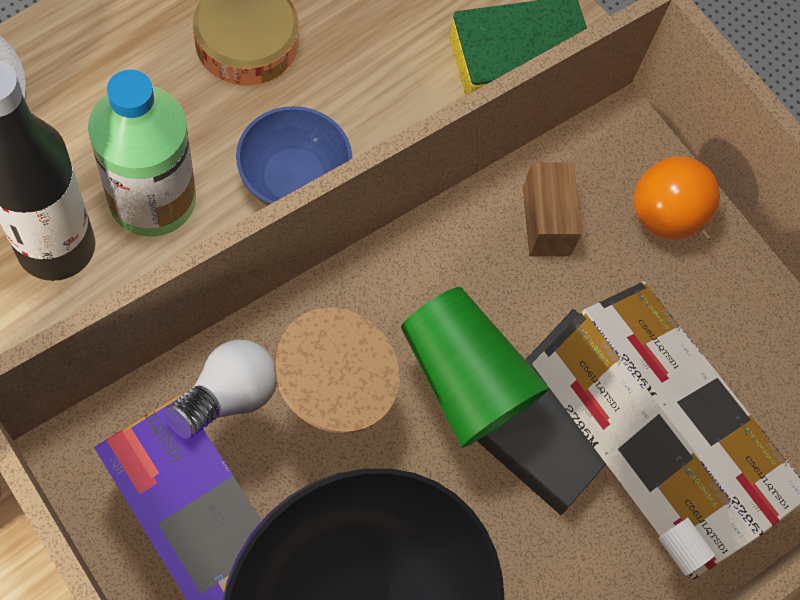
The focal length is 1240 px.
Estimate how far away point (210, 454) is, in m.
0.801
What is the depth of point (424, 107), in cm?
102.8
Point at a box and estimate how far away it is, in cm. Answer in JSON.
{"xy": [182, 501], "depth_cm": 79.0}
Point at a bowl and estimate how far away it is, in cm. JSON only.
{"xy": [289, 151], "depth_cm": 99.6}
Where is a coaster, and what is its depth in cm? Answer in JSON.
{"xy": [336, 370], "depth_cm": 83.0}
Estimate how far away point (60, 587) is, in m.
0.855
